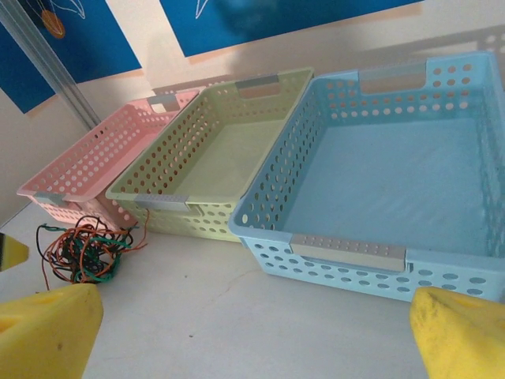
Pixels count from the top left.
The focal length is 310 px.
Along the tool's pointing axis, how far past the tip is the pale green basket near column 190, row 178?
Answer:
Roughly 388 mm.
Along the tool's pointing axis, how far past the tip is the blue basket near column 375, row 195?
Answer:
Roughly 240 mm.
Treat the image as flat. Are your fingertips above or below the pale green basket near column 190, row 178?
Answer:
Below.
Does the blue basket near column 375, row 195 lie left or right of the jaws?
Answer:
Right.
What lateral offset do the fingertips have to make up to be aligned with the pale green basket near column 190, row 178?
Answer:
Left: 103 mm.
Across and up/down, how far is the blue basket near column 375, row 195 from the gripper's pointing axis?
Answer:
Right: 137 mm, down: 90 mm.
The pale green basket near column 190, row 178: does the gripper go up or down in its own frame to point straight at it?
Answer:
Down.
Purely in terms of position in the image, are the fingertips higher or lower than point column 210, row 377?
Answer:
Higher.
